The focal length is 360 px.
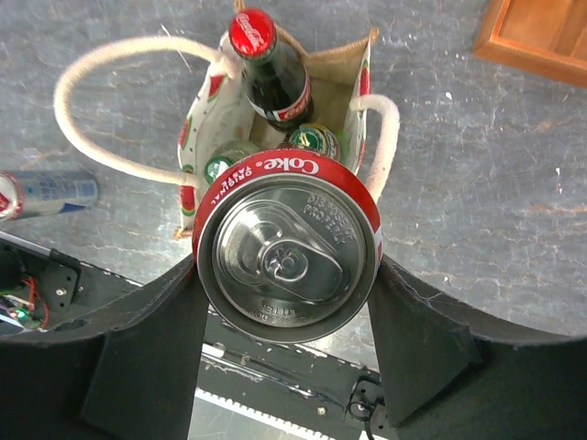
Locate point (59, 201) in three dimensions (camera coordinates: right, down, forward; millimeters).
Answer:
(-268, -23, 406)

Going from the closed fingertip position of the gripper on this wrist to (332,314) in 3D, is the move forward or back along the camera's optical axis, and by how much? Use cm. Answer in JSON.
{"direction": "back", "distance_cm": 2.8}

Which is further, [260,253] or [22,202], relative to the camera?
[22,202]

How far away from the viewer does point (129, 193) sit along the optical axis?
47.7cm

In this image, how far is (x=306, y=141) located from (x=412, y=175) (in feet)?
0.68

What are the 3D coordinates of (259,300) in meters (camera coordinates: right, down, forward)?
(-0.012, 0.027, 0.121)

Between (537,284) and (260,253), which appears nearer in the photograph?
(260,253)

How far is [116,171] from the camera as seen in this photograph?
0.47 meters

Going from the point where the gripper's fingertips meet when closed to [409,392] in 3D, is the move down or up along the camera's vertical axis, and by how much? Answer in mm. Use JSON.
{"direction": "down", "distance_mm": 28}

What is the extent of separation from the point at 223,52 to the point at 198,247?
0.24 metres

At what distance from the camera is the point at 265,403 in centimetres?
49.3

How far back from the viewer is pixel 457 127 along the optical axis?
43.2 cm

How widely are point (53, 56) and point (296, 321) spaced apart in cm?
52.6

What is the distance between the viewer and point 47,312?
0.50 meters

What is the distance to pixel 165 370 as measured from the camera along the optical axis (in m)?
0.09

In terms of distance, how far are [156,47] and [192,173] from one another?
10.8 cm

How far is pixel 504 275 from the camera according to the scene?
17.67 inches

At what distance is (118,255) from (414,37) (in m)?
0.47

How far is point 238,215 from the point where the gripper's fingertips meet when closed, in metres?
0.04

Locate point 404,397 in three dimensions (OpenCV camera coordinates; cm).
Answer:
(3.0, 4.8, 9.6)

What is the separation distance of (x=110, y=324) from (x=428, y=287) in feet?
0.27

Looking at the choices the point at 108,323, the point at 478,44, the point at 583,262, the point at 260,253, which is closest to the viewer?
the point at 108,323

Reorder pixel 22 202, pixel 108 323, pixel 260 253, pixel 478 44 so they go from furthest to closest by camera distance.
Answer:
pixel 478 44, pixel 22 202, pixel 260 253, pixel 108 323

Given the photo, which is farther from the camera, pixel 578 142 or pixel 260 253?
pixel 578 142

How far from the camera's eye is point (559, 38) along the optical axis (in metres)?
0.40

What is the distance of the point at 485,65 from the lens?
42.1cm

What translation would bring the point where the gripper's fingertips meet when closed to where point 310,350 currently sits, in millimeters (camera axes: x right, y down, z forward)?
(25, 158, 333)
